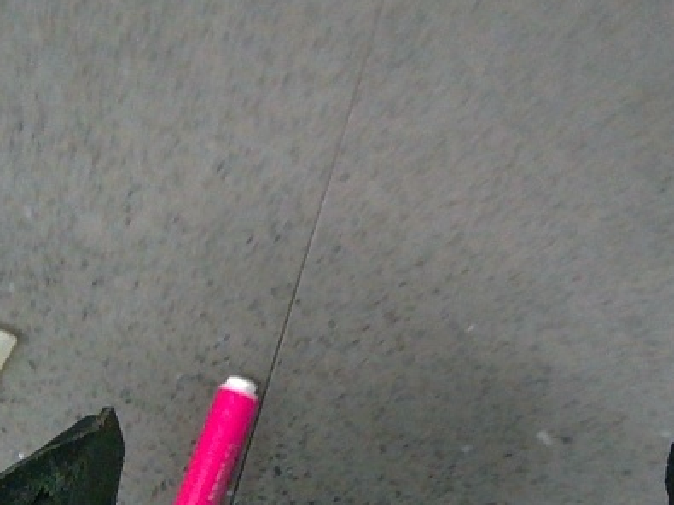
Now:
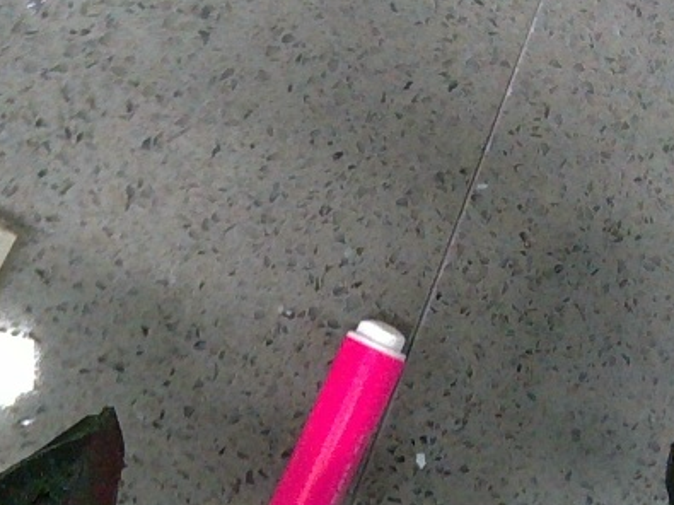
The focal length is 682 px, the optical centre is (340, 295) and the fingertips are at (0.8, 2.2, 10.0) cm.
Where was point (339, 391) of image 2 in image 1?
[215, 420]
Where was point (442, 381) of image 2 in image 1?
[287, 417]
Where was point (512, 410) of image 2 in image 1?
[336, 433]
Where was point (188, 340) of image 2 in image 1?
[121, 398]
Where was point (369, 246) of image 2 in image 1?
[232, 334]
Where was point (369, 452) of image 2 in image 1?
[241, 465]
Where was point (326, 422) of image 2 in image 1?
[208, 441]
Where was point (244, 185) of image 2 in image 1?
[154, 302]
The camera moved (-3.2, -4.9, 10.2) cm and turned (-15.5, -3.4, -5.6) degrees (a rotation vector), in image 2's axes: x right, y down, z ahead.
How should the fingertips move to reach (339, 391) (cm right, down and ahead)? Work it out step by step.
Same point in image 1: (215, 420)
Lens distortion: small
Corrected for the turn = (215, 420) rotated by (15.5, 3.4, 5.6) degrees = (255, 223)
Shift in y = 223 - 391 = -168 px
Pixels from centre = 223 - 295 = -72 px
Depth = (focal length * move down - pixels from centre * move ahead) / shift = (682 * (-4.9) - (-72) * 10.2) / (-168) = (-3341.8 - (-734.4)) / (-168) = -2607.4 / (-168) = 15.5 cm
Right of the camera = (x - centre x) * depth / focal length = (339 - 340) * 15.5 / 682 = 0.0 cm
Down from the camera = (y - centre y) * depth / focal length = (391 - 295) * 15.5 / 682 = 2.2 cm
Offset = (right, down, depth) - fingertips = (0.0, 2.2, 15.5) - (0.8, 2.2, 10.0) = (-0.8, 0.0, 5.5) cm
Between the fingers? no
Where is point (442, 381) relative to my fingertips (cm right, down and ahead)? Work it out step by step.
Same point in image 1: (287, 417)
Lens distortion: small
Corrected for the turn = (287, 417) rotated by (15.5, 3.4, 5.6) degrees = (326, 227)
Shift in y = 227 - 381 = -154 px
Pixels from centre = 227 - 295 = -68 px
Depth = (focal length * move down - pixels from centre * move ahead) / shift = (682 * (-4.9) - (-68) * 10.2) / (-154) = (-3341.8 - (-693.6)) / (-154) = -2648.2 / (-154) = 17.2 cm
Right of the camera = (x - centre x) * depth / focal length = (442 - 340) * 17.2 / 682 = 2.6 cm
Down from the camera = (y - centre y) * depth / focal length = (381 - 295) * 17.2 / 682 = 2.2 cm
Offset = (right, down, depth) - fingertips = (2.6, 2.2, 17.2) - (0.8, 2.2, 10.0) = (1.8, 0.0, 7.2) cm
Between the fingers? no
